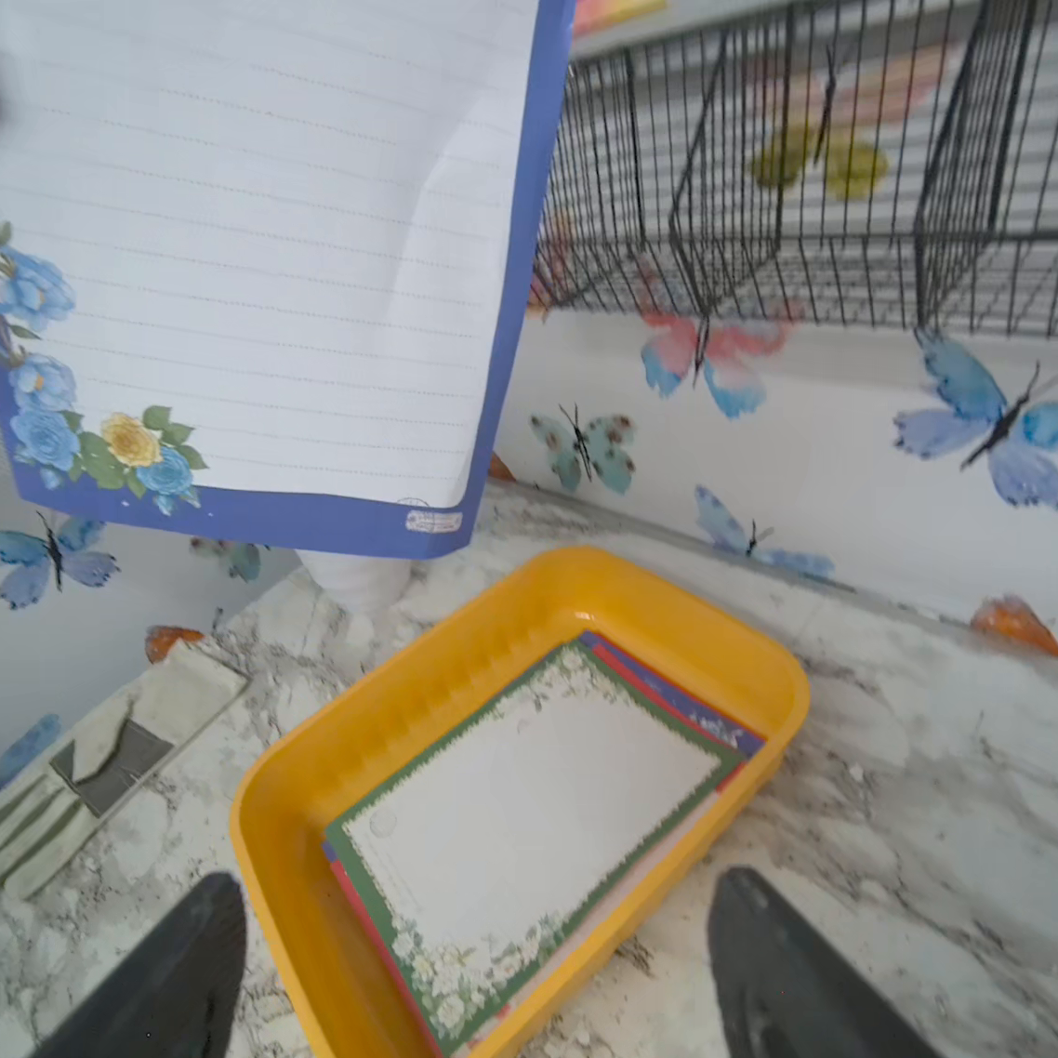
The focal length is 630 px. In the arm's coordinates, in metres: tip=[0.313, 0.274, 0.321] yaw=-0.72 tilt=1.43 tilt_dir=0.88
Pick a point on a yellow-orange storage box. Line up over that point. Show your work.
Yellow-orange storage box: pixel (298, 868)
Spot straight below the gripper: below the image
Error right in the image ≈ -0.186 m
Error up in the image ≈ 0.194 m
Image right, in the arm's axes = (cos(yaw), sin(yaw)) = (cos(-0.72), sin(-0.72)) = (0.752, -0.659)
Image up, in the arm's axes = (-sin(yaw), cos(yaw)) = (0.659, 0.752)
Move = error right × image right + error up × image up = -0.186 × (0.752, -0.659) + 0.194 × (0.659, 0.752) = (-0.012, 0.268) m
Target = tip + move = (0.313, 0.274) + (-0.012, 0.268) = (0.301, 0.542) m
Distance to move = √((-0.012)² + 0.268²) = 0.268 m
Lined up before moving (within 0.02 m)? 0.268 ≥ 0.02, so no
